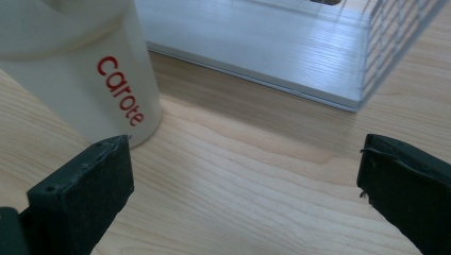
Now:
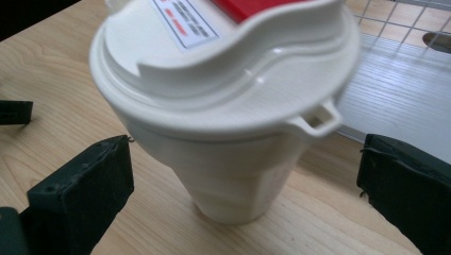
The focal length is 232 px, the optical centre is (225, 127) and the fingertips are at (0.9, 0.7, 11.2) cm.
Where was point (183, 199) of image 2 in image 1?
[78, 138]
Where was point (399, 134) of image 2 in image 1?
[267, 66]
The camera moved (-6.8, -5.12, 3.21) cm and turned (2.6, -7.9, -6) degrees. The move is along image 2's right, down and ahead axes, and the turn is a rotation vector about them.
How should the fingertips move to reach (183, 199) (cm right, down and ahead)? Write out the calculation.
In image 1: (78, 138)
Lens distortion: small
With the camera's turn undone = (78, 138) rotated by (-2.6, 7.9, 6) degrees = (118, 135)
Disparity in x = 118 - 183 = -65 px
Pixels from centre = 118 - 225 = -107 px
Depth = (focal length * move right - pixels from centre * move ahead) / disparity = (232 * (-6.8) - (-107) * 3.21) / (-65) = (-1577.6 - (-343.47)) / (-65) = -1234.13 / (-65) = 19.0 cm
Right of the camera = (x - centre x) * depth / focal length = (183 - 225) * 19.0 / 232 = -3.4 cm
Down from the camera = (y - centre y) * depth / focal length = (199 - 127) * 19.0 / 232 = 5.9 cm
Offset = (right, down, depth) - fingertips = (-3.4, 5.9, 19.0) - (0.9, 0.7, 11.2) = (-4.3, 5.2, 7.8) cm
Between the fingers? no
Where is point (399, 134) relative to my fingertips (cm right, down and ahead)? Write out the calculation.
In image 1: (267, 66)
Lens distortion: small
With the camera's turn undone = (267, 66) rotated by (-2.6, 7.9, 6) degrees = (306, 82)
Disparity in x = 306 - 399 = -93 px
Pixels from centre = 306 - 225 = 81 px
Depth = (focal length * move right - pixels from centre * move ahead) / disparity = (232 * (-6.8) - 81 * 3.21) / (-93) = (-1577.6 - 260.01) / (-93) = -1837.61 / (-93) = 19.8 cm
Right of the camera: about 15.0 cm
Down from the camera: about 0.6 cm
Offset = (right, down, depth) - fingertips = (15.0, 0.6, 19.8) - (0.9, 0.7, 11.2) = (14.1, -0.1, 8.6) cm
Between the fingers? no
